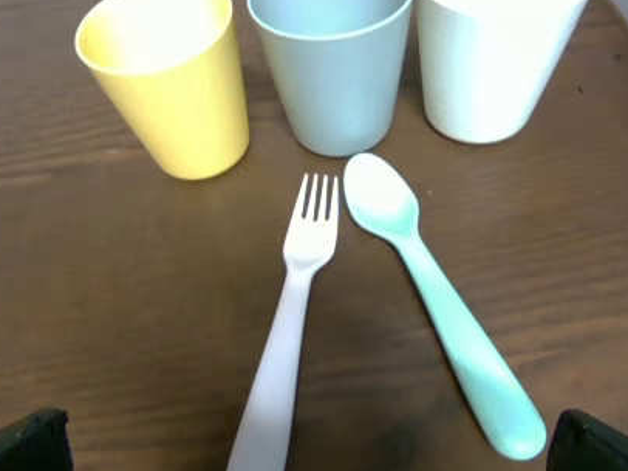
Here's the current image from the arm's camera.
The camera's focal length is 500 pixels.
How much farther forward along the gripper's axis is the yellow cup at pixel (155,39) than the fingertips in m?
0.220

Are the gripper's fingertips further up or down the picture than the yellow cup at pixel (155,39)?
down

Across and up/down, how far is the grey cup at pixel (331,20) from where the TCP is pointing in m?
right: 0.016, then up: 0.069

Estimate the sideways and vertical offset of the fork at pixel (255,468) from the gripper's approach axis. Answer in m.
left: 0.018, then down: 0.086

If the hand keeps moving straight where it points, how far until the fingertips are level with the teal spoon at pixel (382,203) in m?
0.170

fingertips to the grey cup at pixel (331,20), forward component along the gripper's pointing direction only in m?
0.233

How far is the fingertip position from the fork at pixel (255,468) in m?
0.112

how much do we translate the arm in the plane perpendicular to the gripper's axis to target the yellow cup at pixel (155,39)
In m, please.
left: 0.079, then up: 0.060

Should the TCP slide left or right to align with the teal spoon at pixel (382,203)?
right

